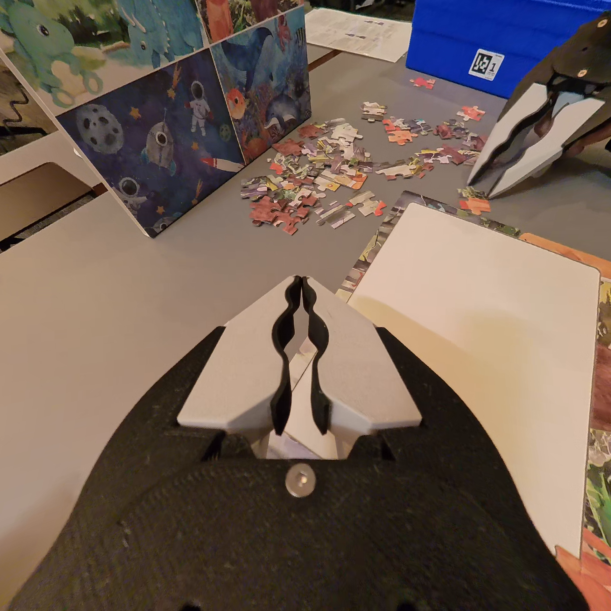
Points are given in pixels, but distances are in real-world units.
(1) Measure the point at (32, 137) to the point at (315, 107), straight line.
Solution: approximately 2.170 m
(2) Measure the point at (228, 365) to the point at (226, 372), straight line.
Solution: approximately 0.003 m
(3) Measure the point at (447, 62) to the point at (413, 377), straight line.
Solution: approximately 0.585 m
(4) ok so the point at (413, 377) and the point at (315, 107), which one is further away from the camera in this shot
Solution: the point at (315, 107)
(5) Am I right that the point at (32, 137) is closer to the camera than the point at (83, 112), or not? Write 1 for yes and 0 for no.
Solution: 0
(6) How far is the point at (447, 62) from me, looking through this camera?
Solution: approximately 0.425 m
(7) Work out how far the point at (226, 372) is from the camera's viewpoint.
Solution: approximately 0.078 m
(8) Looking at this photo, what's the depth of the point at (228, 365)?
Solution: approximately 0.080 m
